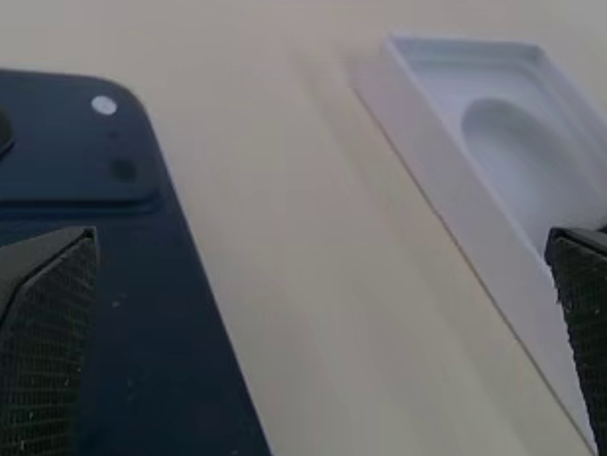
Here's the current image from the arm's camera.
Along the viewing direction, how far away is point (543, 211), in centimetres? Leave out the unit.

27.5

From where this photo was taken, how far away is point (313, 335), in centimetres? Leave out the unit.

18.8

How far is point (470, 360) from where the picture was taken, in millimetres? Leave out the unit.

210

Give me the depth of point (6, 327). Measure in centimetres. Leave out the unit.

7.1

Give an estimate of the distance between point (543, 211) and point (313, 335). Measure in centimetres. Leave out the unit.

12.3

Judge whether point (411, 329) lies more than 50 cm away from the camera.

no

